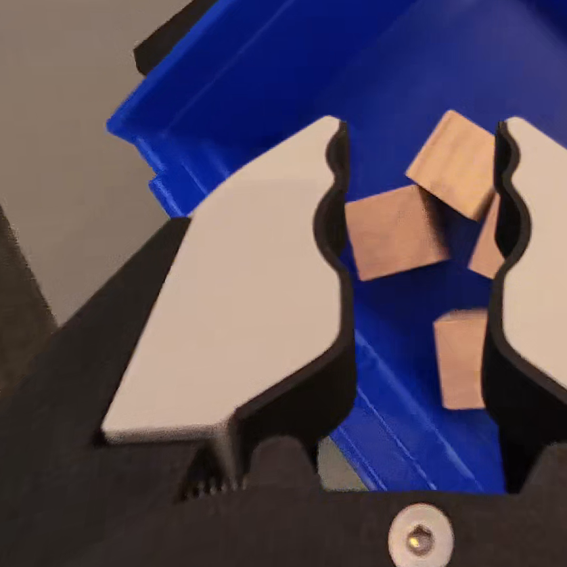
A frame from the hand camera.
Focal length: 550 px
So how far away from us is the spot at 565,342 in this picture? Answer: Roughly 6.9 centimeters
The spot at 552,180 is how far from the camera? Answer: Roughly 9.3 centimeters
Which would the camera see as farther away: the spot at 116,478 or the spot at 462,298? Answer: The spot at 462,298
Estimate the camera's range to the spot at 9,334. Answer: Roughly 147.7 centimeters
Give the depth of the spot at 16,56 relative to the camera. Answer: Roughly 41.5 centimeters
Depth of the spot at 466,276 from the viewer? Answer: Roughly 27.9 centimeters
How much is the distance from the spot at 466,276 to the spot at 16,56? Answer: Roughly 34.7 centimeters
